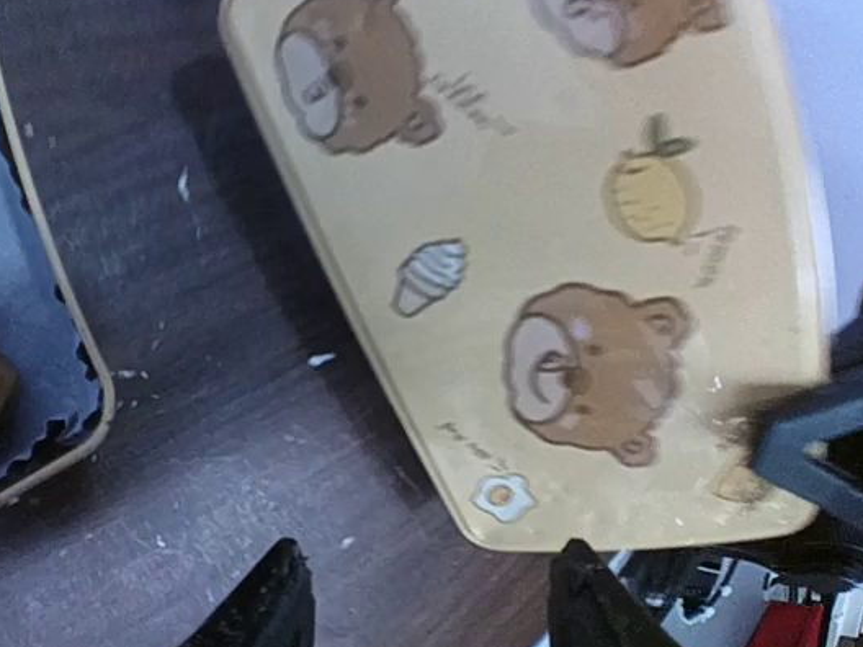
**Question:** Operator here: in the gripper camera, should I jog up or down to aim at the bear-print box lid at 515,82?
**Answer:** up

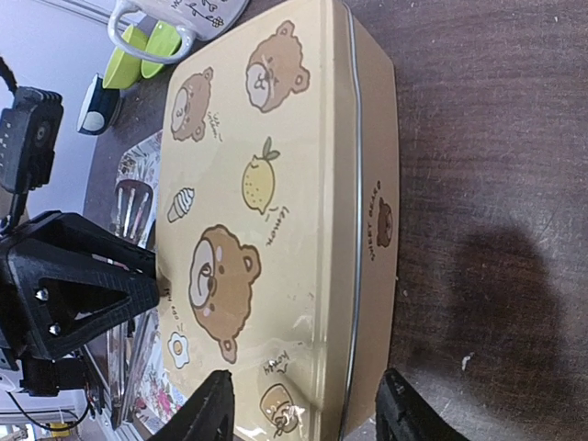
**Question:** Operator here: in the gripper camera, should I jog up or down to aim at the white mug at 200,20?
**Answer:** up

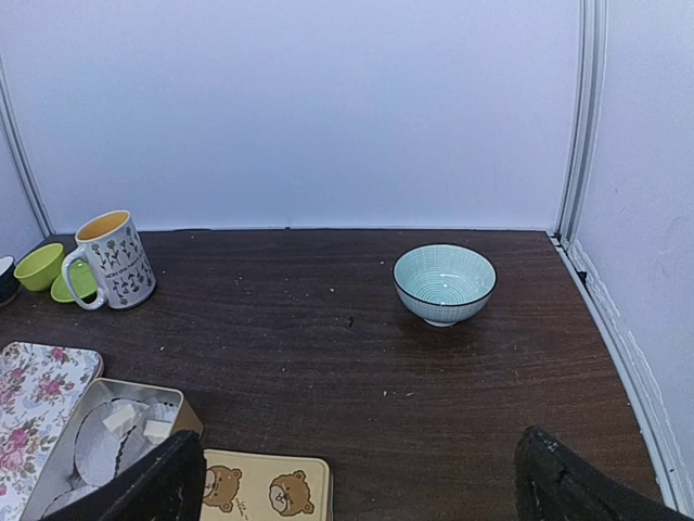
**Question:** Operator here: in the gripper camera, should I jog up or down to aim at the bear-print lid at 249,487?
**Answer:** down

